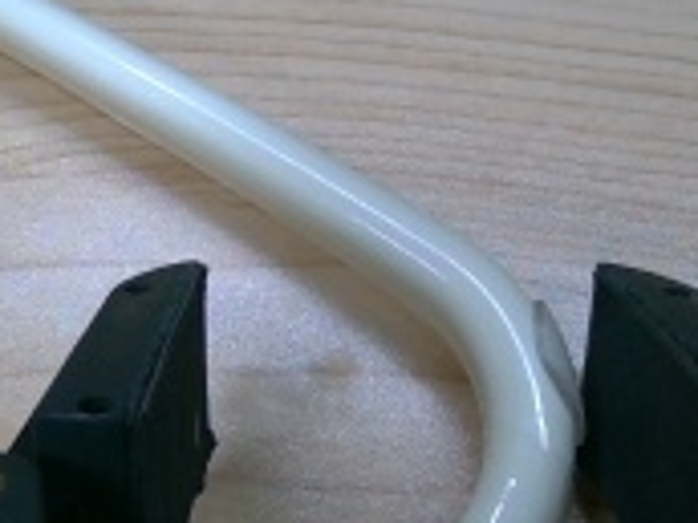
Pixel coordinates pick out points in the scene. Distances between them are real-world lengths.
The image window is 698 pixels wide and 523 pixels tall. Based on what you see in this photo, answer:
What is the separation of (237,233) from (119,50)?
0.032 m

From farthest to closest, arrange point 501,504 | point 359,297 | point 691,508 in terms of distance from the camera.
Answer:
1. point 359,297
2. point 501,504
3. point 691,508

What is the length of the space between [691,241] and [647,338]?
48 millimetres

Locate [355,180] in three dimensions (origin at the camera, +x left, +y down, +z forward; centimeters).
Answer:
(-0.1, -1.0, 11.4)

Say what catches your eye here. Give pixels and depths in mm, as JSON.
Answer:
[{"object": "handle", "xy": [233, 152], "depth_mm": 118}]

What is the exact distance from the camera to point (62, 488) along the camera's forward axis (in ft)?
0.220

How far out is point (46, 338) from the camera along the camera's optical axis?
122 millimetres

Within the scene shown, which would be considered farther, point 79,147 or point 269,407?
point 79,147

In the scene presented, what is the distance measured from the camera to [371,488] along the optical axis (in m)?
0.109

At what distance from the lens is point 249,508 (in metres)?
0.109

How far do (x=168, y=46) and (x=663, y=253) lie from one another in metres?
0.085

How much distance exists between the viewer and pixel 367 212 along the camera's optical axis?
111 mm

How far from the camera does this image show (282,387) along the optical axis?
11.6 cm

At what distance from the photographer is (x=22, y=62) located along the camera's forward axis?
0.136 meters

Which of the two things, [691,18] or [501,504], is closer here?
[501,504]

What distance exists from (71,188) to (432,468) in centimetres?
6.9

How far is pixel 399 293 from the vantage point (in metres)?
0.112

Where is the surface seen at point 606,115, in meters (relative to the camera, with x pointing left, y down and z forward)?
(-0.038, -0.022, 0.133)
